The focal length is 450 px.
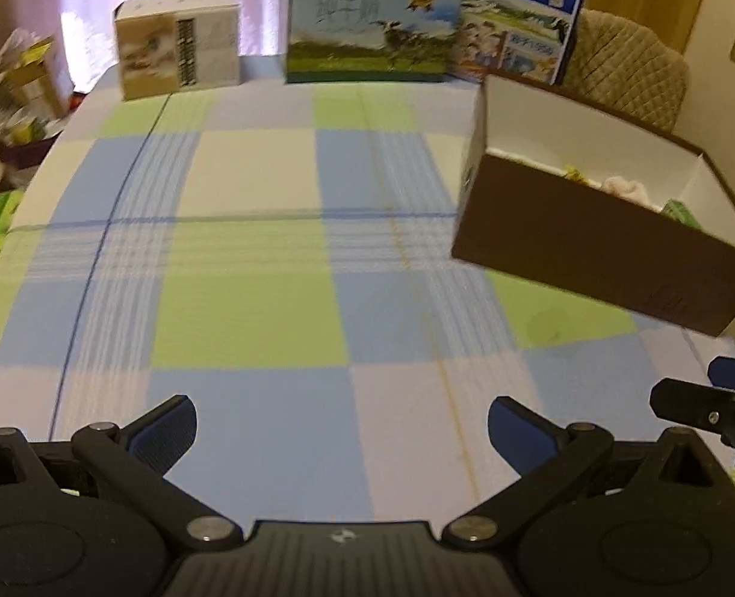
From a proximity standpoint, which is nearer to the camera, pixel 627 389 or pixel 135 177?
pixel 627 389

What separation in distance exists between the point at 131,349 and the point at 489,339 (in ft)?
0.95

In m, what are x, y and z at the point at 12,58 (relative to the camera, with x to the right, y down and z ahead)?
(-0.898, -0.617, 0.754)

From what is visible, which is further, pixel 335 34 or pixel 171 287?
pixel 335 34

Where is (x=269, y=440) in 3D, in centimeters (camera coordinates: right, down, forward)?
(-6.4, 9.4, 28.4)

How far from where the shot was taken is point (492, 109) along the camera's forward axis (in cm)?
53.9

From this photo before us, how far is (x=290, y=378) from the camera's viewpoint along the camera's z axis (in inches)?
12.55

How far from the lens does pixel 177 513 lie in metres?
0.06

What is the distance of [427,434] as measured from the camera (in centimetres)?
30.3

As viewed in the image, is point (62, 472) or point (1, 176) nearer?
point (62, 472)

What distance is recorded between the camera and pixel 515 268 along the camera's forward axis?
41.4 cm

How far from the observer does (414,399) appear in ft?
1.05

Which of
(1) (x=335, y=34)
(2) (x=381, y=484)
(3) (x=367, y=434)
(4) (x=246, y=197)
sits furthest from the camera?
(1) (x=335, y=34)

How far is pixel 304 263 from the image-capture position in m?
0.40

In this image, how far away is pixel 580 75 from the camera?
0.77 metres

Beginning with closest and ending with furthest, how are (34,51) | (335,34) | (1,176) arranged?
1. (335,34)
2. (34,51)
3. (1,176)

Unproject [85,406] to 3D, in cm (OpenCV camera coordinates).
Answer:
(-20.1, 7.9, 27.1)

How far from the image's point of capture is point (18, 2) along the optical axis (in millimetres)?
952

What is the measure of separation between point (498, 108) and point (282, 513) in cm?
52.6

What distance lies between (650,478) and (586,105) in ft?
1.85

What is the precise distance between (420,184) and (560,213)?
188 mm

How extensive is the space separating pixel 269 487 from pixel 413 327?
0.17 meters

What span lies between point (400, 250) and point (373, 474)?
0.22 m
